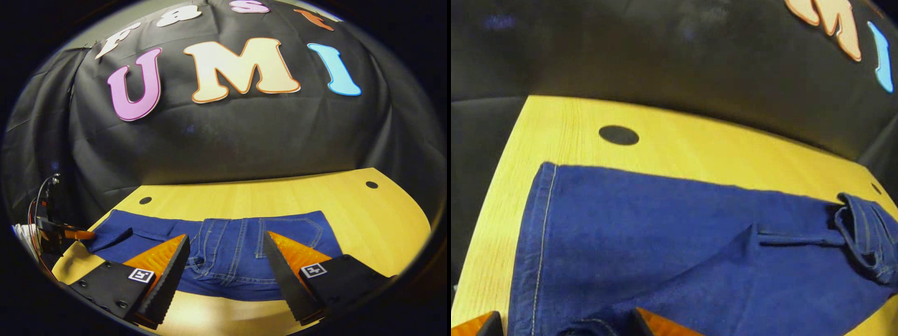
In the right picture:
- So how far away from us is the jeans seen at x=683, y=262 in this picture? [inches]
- 7.4 inches
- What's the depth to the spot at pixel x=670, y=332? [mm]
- 108 millimeters
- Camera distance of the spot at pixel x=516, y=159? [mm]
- 248 millimeters
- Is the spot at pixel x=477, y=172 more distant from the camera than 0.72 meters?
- no
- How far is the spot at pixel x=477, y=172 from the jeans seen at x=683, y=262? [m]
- 0.486 meters
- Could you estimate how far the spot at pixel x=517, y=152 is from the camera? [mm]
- 259 millimeters
